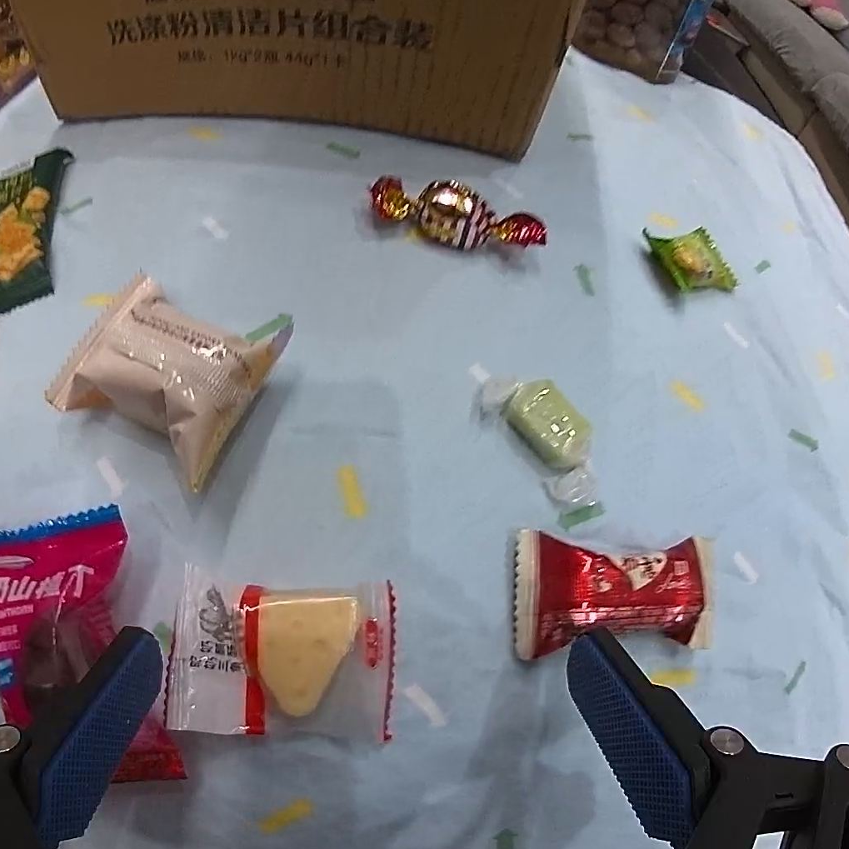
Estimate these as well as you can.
In this image, is the cheese wedge narrower than 0.01 meters?
Answer:
No.
Depth reading at the cheese wedge, in meters?
Answer:
0.122 meters.
Distance of the red candy bar at pixel <567, 588> from the lens, in meters?
Answer:
0.123 meters.
